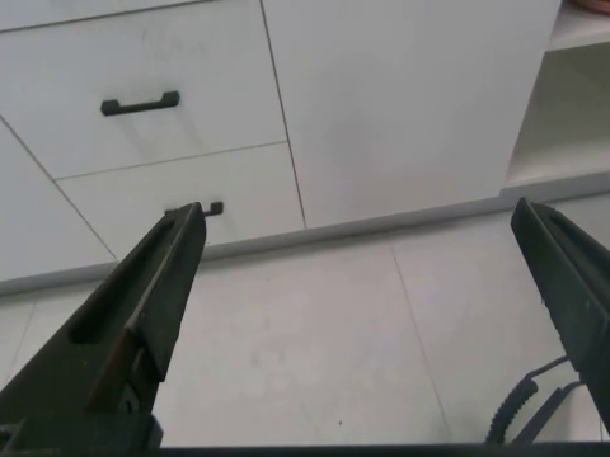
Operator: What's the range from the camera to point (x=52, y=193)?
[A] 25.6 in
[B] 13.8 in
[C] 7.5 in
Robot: A
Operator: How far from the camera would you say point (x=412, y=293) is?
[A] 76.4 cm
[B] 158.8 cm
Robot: A
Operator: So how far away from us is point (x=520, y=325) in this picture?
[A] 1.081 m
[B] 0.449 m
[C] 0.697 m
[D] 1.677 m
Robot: C
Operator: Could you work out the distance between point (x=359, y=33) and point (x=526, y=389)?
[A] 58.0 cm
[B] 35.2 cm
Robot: A
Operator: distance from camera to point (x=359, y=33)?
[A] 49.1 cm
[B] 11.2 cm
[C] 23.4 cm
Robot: A
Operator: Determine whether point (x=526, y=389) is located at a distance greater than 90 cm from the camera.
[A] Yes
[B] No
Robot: B
